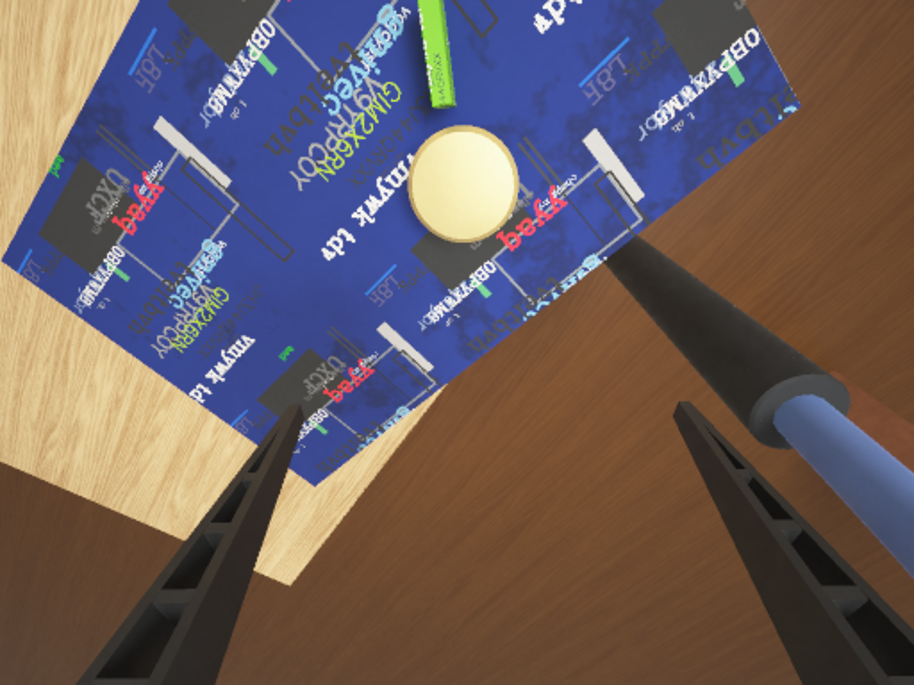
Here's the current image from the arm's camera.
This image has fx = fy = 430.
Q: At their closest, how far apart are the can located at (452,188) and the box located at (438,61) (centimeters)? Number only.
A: 1.3
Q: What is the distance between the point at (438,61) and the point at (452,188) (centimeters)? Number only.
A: 8.1
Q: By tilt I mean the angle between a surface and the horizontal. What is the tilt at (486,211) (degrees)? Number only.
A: 0
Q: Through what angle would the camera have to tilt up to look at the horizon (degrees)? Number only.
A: 63
